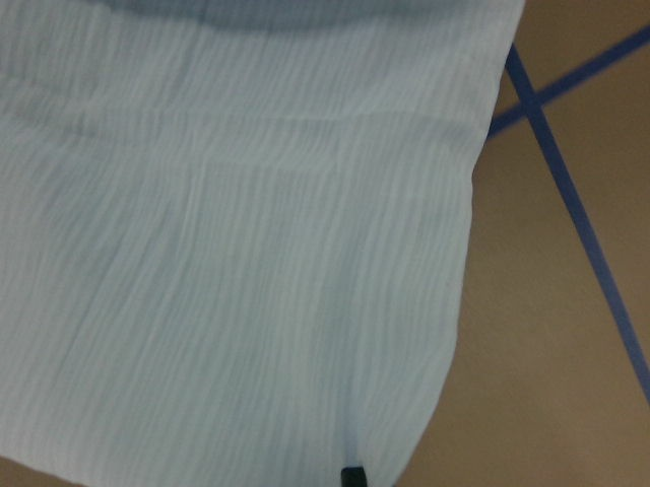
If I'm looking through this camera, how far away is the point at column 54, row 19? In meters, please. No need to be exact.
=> About 0.23 meters
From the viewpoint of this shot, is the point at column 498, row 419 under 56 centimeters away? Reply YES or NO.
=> YES
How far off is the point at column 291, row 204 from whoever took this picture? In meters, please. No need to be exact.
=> About 0.24 meters
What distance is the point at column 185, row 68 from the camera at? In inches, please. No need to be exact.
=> About 9 inches
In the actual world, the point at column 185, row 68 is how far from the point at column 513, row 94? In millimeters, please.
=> About 180 millimeters
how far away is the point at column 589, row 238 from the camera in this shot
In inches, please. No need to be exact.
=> About 11 inches
